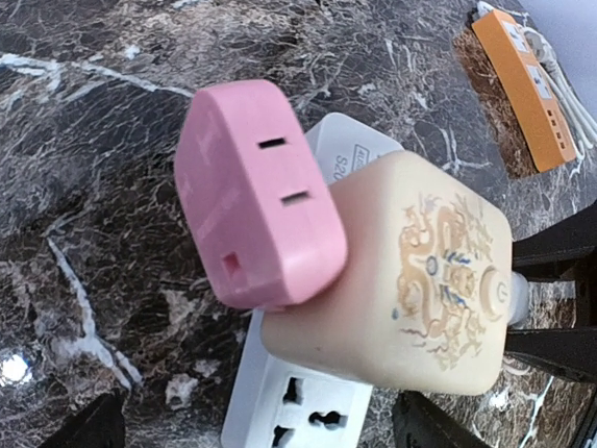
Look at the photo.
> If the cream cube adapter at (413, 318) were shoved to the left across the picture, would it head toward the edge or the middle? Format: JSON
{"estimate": "the middle"}
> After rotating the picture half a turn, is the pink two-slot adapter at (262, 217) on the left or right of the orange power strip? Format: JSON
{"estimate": "right"}
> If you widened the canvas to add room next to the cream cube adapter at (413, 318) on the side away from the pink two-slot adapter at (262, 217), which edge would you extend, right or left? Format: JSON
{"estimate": "right"}
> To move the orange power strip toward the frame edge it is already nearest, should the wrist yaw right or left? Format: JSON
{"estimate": "left"}
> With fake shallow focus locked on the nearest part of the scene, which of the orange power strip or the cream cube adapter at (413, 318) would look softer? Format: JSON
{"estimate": "the orange power strip"}
